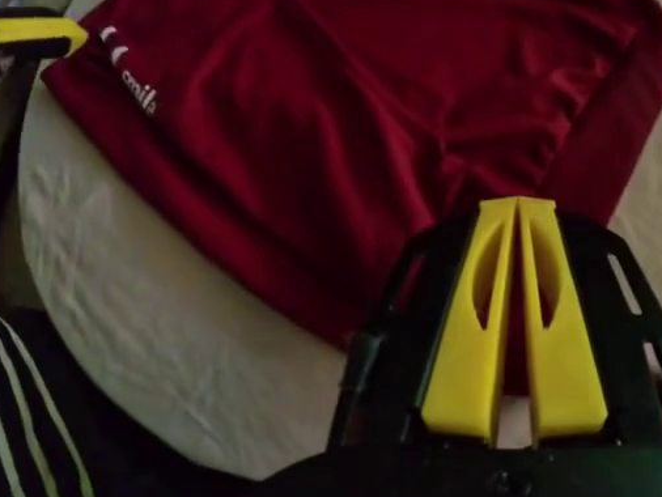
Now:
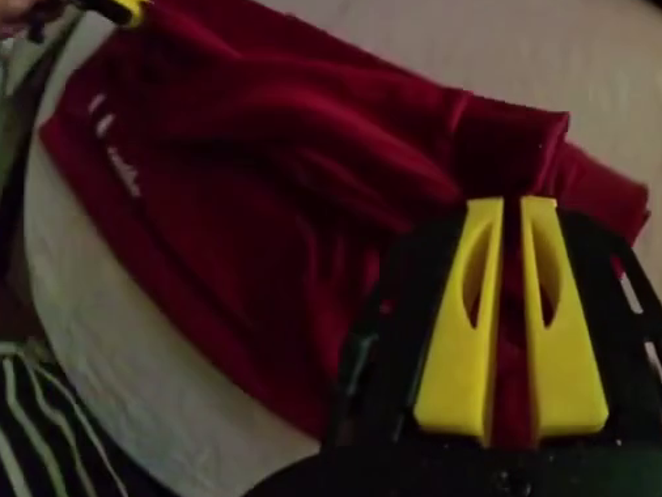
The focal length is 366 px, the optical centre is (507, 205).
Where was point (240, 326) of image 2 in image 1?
[255, 230]
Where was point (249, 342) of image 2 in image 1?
[264, 245]
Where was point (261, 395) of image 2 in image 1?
[274, 304]
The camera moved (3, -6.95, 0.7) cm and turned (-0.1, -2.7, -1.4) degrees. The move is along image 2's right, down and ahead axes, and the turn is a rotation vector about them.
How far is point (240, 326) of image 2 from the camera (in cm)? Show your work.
In image 1: (255, 230)
Lens distortion: too large to triangulate
Depth by eye ≈ 20.1 cm
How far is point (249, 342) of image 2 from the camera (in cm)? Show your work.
In image 1: (264, 245)
Lens distortion: too large to triangulate
Depth by eye ≈ 19.9 cm
